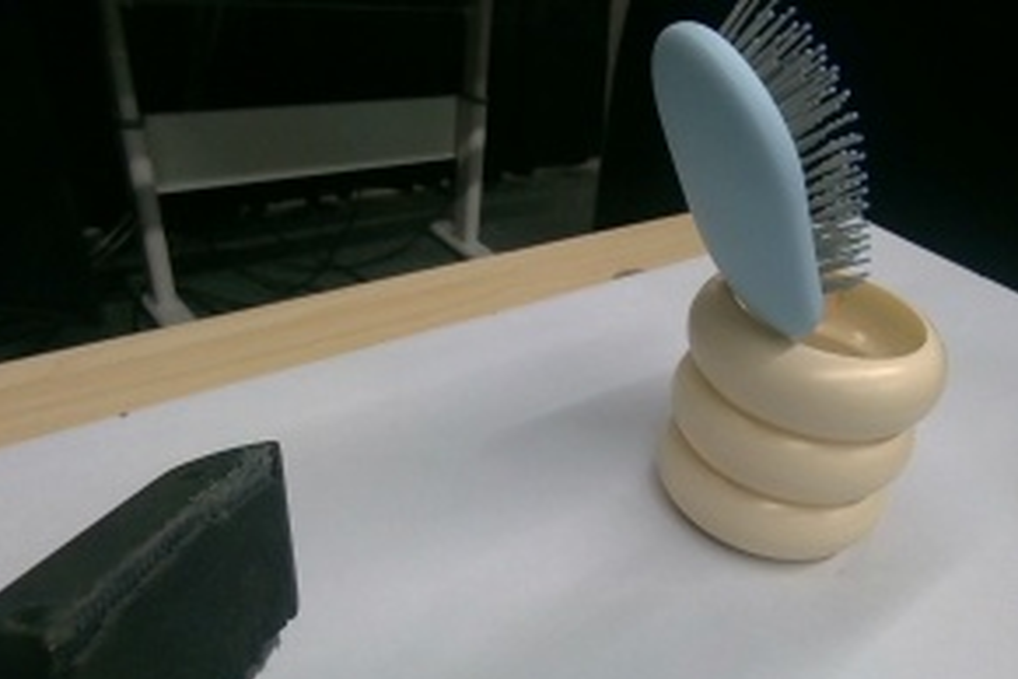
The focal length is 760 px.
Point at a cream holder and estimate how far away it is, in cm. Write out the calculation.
Location: (788, 446)
Edge pixels: (672, 386), (910, 442)
Size in the image = √((910 − 672)² + (442 − 386)²) = 244 px
Real size ≈ 9.6 cm
Distance = focal length × real size ÷ size in the image = 760 × 9.6 ÷ 244 = 29.9 cm
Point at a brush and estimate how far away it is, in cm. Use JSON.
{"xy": [750, 96], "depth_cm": 19.7}
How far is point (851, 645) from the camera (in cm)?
29.4
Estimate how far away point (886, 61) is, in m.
0.883
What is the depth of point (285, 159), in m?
1.601
